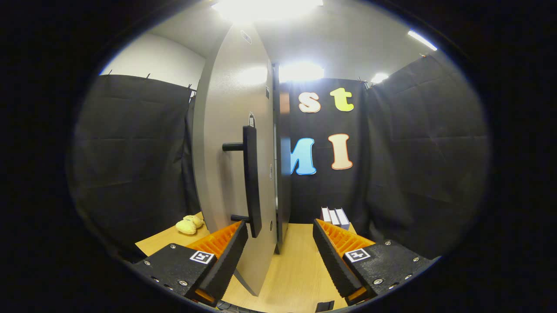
Along the camera's viewing axis, the yellow toy seen at <189, 224> is sixty-one centimetres out.
Pixel <336, 151> has a depth from the camera of ninety-five centimetres.
The distance between the lens and pixel <186, 92> is one hundred eleven centimetres.
Pixel <338, 188> is at a depth of ninety-five centimetres.
The range from the camera to pixel <348, 185> is ninety-four centimetres.
Pixel <296, 221> sits one hundred one centimetres from the camera.
Looking through the camera, pixel <165, 175> is about ninety centimetres away.
